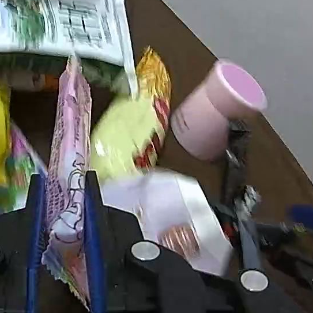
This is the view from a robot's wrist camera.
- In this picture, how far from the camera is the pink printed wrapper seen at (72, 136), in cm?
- Around 13.0 centimetres
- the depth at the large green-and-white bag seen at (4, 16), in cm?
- Around 17.1 centimetres
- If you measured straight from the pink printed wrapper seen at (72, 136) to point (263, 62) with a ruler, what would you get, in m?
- Around 0.766 metres
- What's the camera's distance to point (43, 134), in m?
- Around 0.223 metres
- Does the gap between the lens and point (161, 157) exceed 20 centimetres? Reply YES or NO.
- YES
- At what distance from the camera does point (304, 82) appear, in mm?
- Around 730 millimetres
